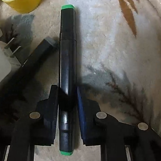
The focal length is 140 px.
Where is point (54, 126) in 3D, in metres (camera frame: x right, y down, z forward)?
(-0.015, 0.028, 0.080)

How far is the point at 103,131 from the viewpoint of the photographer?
0.249 feet

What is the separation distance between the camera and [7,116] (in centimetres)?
13.8

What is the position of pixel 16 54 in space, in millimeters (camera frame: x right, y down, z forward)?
(-69, -27, 135)

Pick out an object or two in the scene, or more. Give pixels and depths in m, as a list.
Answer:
- blanket (146, 45): 0.120 m
- green-capped marker (67, 54): 0.115 m

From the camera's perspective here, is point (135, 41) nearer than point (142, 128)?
No

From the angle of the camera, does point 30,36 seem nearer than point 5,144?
No

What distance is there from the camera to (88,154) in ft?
0.42

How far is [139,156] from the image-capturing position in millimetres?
60

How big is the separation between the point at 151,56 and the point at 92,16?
0.07 meters

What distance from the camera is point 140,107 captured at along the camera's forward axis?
4.82 inches

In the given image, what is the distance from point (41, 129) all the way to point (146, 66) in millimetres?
105

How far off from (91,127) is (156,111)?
81 mm

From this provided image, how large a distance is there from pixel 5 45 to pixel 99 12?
0.11 m

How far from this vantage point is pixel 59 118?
11.9 cm

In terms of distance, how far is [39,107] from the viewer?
92 millimetres

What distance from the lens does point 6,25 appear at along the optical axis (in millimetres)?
135
